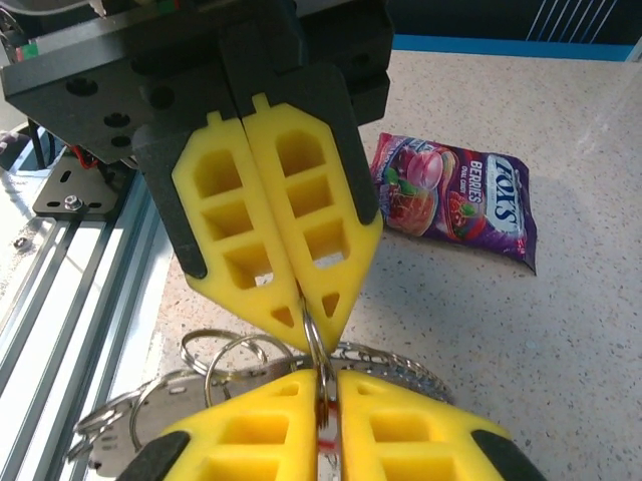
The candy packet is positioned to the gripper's right.
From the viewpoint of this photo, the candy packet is 34.7 centimeters away.
